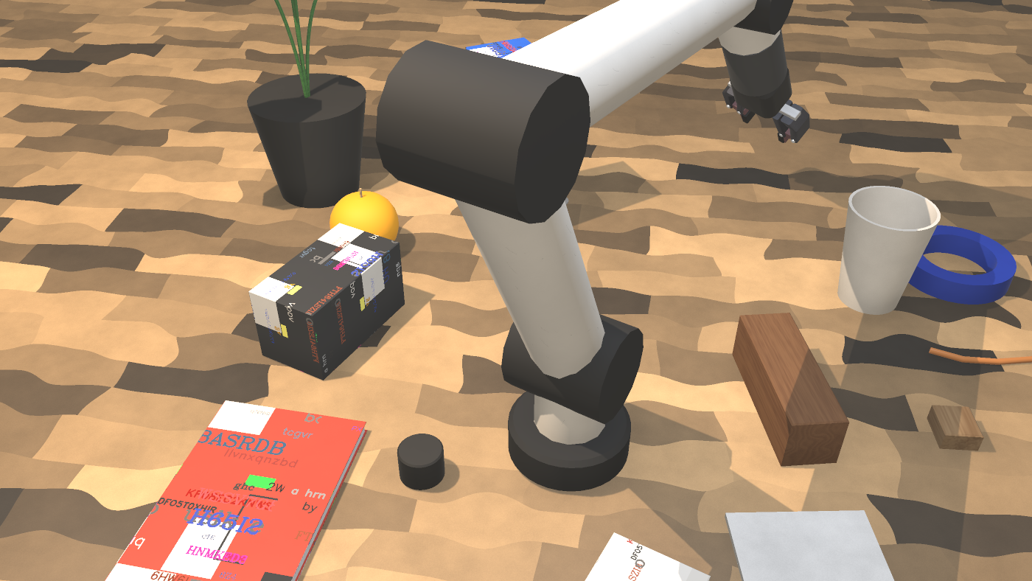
[INFO] the block seen at (789,390) / the cylinder seen at (421,461) distance: 306mm
[INFO] the block seen at (789,390) distance to camera: 730mm
[INFO] deeper of the cylinder seen at (421,461) and the spot at (694,184): The spot at (694,184)
[INFO] camera range to the spot at (874,273): 859mm
[INFO] depth to the spot at (495,200): 434mm
[INFO] camera-to-spot at (152,296) distance: 911mm
[INFO] depth of the spot at (497,199): 432mm
[INFO] measured depth of the spot at (388,119): 443mm
